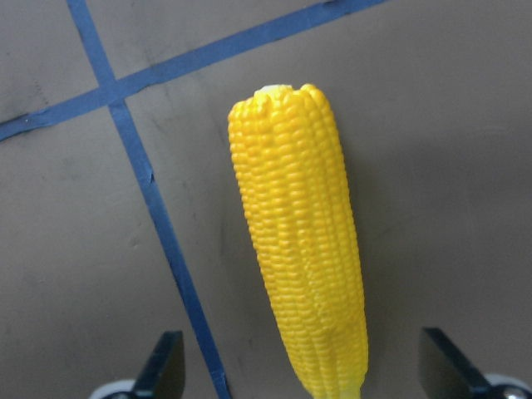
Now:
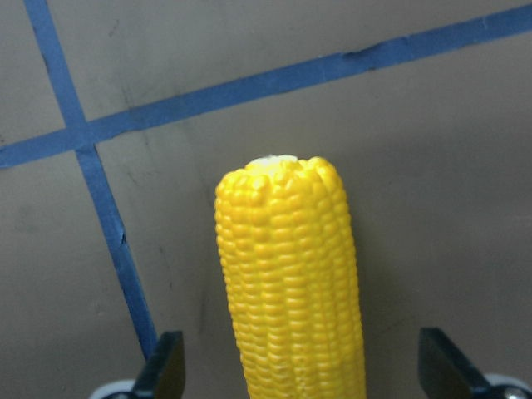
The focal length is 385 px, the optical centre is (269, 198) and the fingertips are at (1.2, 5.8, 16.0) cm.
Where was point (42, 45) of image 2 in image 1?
[76, 18]
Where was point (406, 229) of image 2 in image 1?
[388, 147]
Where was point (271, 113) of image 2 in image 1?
[268, 57]
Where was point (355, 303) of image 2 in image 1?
[347, 201]
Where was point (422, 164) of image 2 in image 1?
[396, 90]
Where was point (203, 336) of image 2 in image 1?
[224, 257]
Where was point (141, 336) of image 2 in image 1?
[172, 263]
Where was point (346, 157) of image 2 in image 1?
[332, 89]
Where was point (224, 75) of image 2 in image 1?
[227, 30]
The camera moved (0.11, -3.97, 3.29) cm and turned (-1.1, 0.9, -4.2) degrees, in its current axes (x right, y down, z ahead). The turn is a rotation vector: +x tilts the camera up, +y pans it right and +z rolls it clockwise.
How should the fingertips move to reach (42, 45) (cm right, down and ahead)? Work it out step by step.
In image 1: (76, 18)
Lens distortion: small
Corrected for the turn = (76, 18) rotated by (1.1, -0.9, 4.2) degrees = (81, -7)
Shift in y = -7 - 45 = -52 px
Pixels from centre = -7 - 198 = -205 px
Depth = (focal length * move down - pixels from centre * move ahead) / shift = (385 * (-3.97) - (-205) * 3.29) / (-52) = (-1528.45 - (-674.45)) / (-52) = -854 / (-52) = 16.4 cm
Right of the camera = (x - centre x) * depth / focal length = (42 - 269) * 16.4 / 385 = -9.7 cm
Down from the camera = (y - centre y) * depth / focal length = (45 - 198) * 16.4 / 385 = -6.5 cm
Offset = (right, down, depth) - fingertips = (-9.7, -6.5, 16.4) - (1.2, 5.8, 16.0) = (-10.9, -12.3, 0.4) cm
Would closing now pinch that exact spot? no
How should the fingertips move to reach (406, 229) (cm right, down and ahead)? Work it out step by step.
In image 1: (388, 147)
Lens distortion: small
Corrected for the turn = (388, 147) rotated by (1.1, -0.9, 4.2) degrees = (385, 148)
Shift in y = 148 - 229 = -81 px
Pixels from centre = 148 - 198 = -50 px
Depth = (focal length * move down - pixels from centre * move ahead) / shift = (385 * (-3.97) - (-50) * 3.29) / (-81) = (-1528.45 - (-164.5)) / (-81) = -1363.95 / (-81) = 16.8 cm
Right of the camera = (x - centre x) * depth / focal length = (406 - 269) * 16.8 / 385 = 6.0 cm
Down from the camera = (y - centre y) * depth / focal length = (229 - 198) * 16.8 / 385 = 1.4 cm
Offset = (right, down, depth) - fingertips = (6.0, 1.4, 16.8) - (1.2, 5.8, 16.0) = (4.8, -4.4, 0.8) cm
Would closing now pinch that exact spot? no
